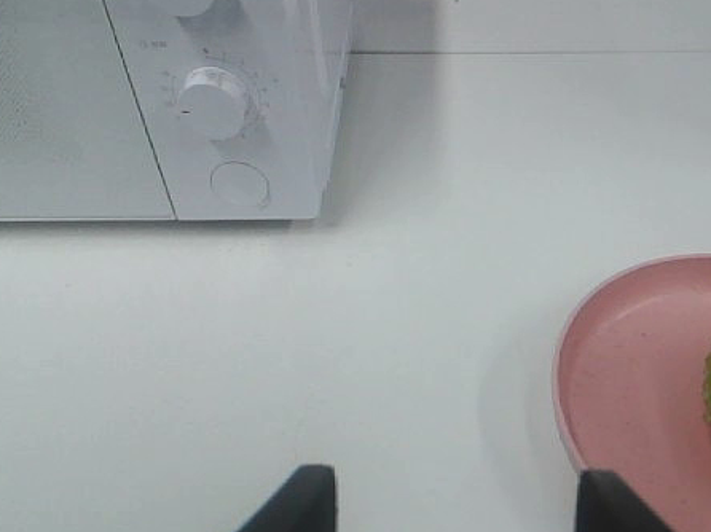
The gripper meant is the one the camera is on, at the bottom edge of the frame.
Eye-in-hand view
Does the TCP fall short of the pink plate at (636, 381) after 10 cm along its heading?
yes
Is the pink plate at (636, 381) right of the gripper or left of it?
right
